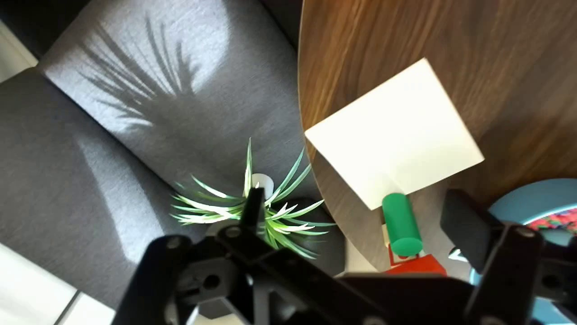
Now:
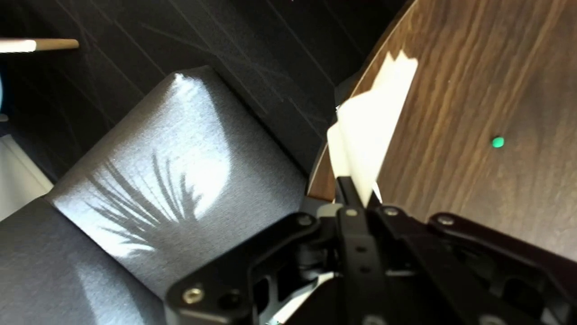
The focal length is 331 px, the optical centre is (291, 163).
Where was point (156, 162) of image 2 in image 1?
[150, 26]
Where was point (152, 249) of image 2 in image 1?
[150, 124]
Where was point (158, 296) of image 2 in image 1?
[156, 173]
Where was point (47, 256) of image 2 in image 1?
[45, 123]
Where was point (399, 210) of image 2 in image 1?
on the gripper
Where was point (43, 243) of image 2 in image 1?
[39, 110]
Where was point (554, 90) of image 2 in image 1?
out of view
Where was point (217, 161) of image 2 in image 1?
[215, 29]
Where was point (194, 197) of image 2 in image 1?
[191, 68]
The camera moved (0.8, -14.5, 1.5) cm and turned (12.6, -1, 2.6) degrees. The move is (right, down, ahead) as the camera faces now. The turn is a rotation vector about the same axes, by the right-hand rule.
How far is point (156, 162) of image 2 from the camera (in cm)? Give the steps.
Match in image 1: (150, 26)
Lens distortion: small
With the camera's turn undone = (150, 26) rotated by (-12.6, 1, -2.6) degrees = (161, 112)
Disparity in y = 112 - 162 = -50 px
Pixels from centre = 112 - 163 = -51 px
Depth = (focal length * move down - pixels from centre * move ahead) / disparity = (331 * (-14.5) - (-51) * 1.5) / (-50) = (-4799.5 - (-76.5)) / (-50) = -4723 / (-50) = 94.5 cm
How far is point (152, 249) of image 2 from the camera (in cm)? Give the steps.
Match in image 1: (150, 124)
Lens distortion: small
With the camera's turn undone = (150, 124) rotated by (-12.6, 1, -2.6) degrees = (157, 203)
Disparity in y = 203 - 249 = -46 px
Pixels from centre = 203 - 163 = 40 px
Depth = (focal length * move down - pixels from centre * move ahead) / disparity = (331 * (-14.5) - 40 * 1.5) / (-46) = (-4799.5 - 60) / (-46) = -4859.5 / (-46) = 105.6 cm
